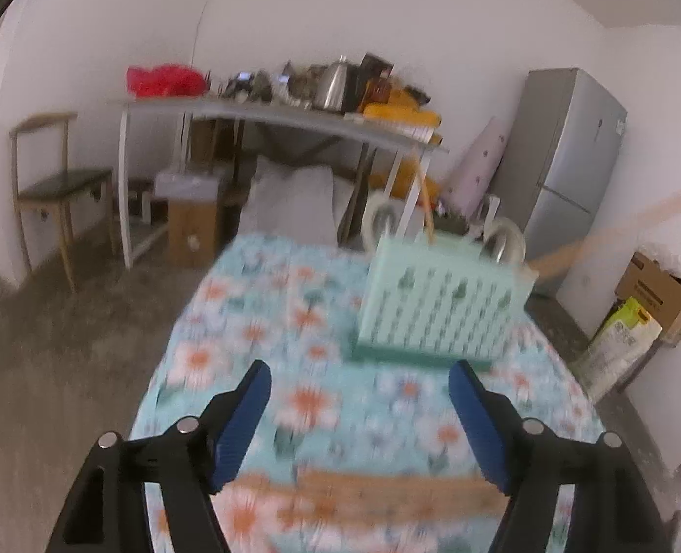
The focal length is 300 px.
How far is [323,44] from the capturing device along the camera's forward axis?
5.237 feet

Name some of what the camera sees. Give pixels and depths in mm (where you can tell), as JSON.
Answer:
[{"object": "floral cloth", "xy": [317, 402], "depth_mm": 250}, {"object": "chopstick", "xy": [425, 206]}, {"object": "mint green utensil basket", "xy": [441, 299], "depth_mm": 292}]

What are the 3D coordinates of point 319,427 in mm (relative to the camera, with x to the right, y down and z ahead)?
(-19, 124, 226)

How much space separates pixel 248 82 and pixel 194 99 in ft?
1.60

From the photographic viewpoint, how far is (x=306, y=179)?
137.8 cm

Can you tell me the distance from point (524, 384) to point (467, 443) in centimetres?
15.2

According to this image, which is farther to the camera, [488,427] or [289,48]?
[289,48]

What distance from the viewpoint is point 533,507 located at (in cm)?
3.9

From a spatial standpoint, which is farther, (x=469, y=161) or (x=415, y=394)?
(x=469, y=161)

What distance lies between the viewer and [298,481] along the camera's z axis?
0.579ft

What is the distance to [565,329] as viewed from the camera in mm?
1557

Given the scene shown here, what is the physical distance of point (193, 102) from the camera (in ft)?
2.49

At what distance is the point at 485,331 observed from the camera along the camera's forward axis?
310 mm

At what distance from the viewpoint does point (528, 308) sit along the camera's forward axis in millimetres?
1657

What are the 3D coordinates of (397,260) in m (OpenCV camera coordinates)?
(0.053, -0.015, 0.276)

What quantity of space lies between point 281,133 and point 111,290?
133.8 centimetres

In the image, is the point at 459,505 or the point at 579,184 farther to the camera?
the point at 579,184

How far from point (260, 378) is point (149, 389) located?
196 mm
